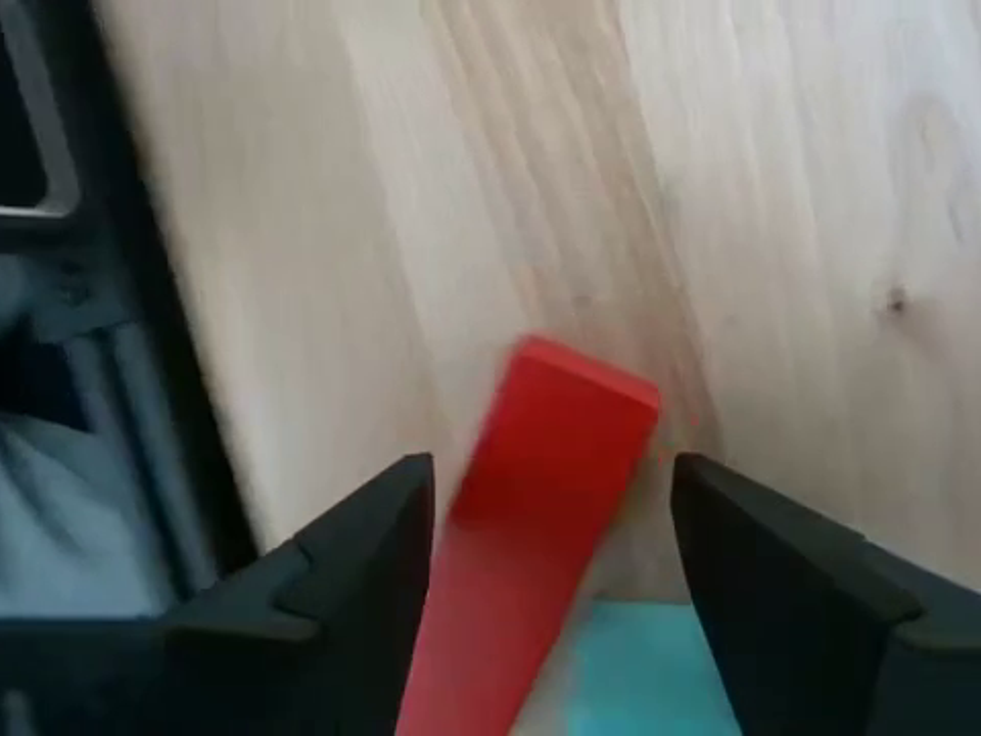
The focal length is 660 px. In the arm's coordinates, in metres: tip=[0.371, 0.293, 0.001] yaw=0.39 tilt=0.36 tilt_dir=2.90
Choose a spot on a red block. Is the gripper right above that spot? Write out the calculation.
Red block: pixel (536, 526)
Spot straight below the gripper: (555, 475)
Offset right in the picture ≈ -0.002 m
Offset up in the picture ≈ -0.007 m
Picture right, in the arm's axes = (cos(yaw), sin(yaw)) = (cos(0.39), sin(0.39)) = (0.925, 0.380)
Picture up, in the arm's axes = (-sin(yaw), cos(yaw)) = (-0.380, 0.925)
Move = offset right × picture right + offset up × picture up = -0.002 × (0.925, 0.380) + (-0.007) × (-0.380, 0.925) = (0.001, -0.007) m
New position = tip + move = (0.371, 0.293) + (0.001, -0.007) = (0.372, 0.286) m
Length of the move = √(0.001² + (-0.007)²) = 0.007 m
Lined up (within 0.02 m)? 0.007 < 0.02, so yes
